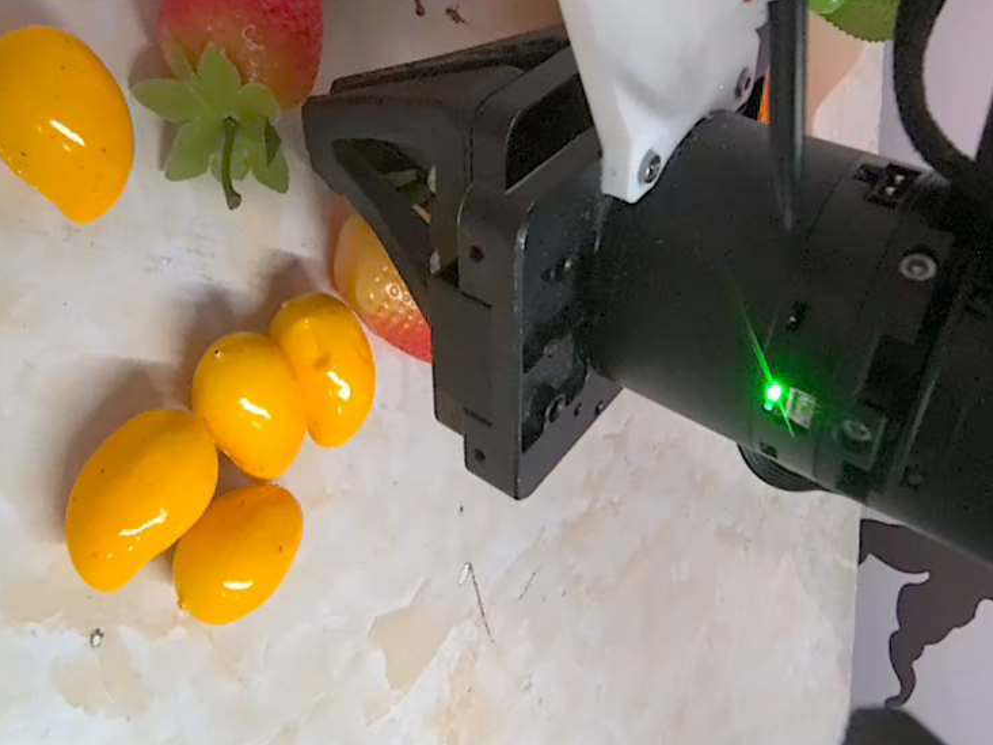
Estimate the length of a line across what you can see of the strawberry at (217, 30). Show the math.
Physical size ≈ 3.9 cm
Edge pixels: (160, 15), (319, 57)
Size in the image = sqrt((319 - 160)^2 + (57 - 15)^2) = 164 px
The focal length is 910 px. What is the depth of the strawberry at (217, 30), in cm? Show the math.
Depth = focal length * physical size / size in the image = 910 * 3.9 / 164 = 21.6 cm
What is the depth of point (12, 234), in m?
0.191
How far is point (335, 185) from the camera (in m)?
0.239
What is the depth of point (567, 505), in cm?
36.8
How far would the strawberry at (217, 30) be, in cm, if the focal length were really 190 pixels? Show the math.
Depth = focal length * physical size / size in the image = 190 * 3.9 / 164 = 4.5 cm
